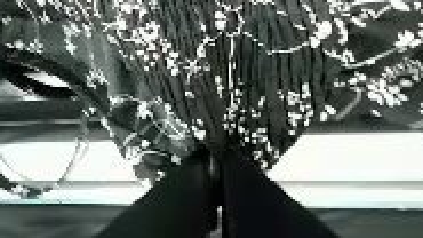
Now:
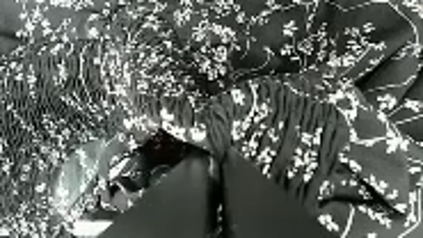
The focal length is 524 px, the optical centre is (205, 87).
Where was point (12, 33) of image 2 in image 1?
out of view
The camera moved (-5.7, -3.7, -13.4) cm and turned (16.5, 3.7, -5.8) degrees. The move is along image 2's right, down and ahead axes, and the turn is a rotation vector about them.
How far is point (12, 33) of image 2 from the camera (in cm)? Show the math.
Same point in image 1: out of view, so can't triangulate
Depth by eye ≈ 34.6 cm
